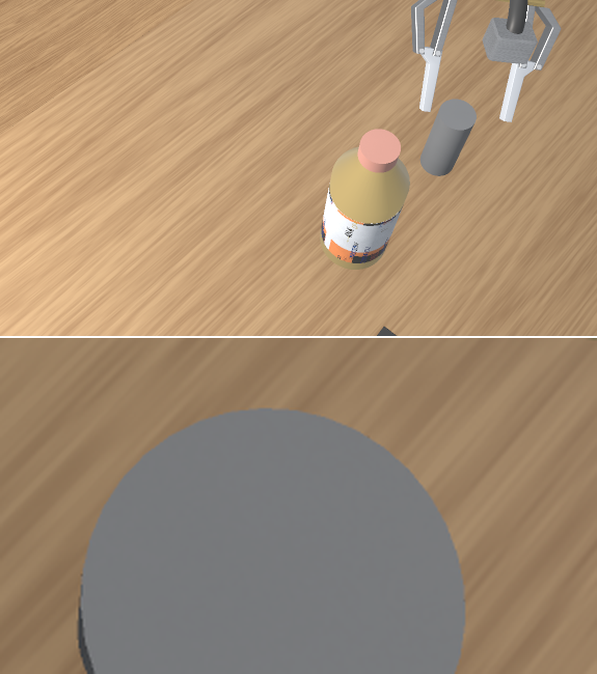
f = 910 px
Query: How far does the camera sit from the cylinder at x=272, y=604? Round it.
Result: 8 centimeters
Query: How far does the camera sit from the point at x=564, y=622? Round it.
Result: 18 centimeters
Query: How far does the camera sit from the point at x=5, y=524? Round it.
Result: 15 centimeters
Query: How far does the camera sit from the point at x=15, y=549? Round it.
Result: 15 centimeters
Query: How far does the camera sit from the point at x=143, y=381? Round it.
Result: 16 centimeters
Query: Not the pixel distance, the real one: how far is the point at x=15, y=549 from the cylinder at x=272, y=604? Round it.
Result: 9 centimeters
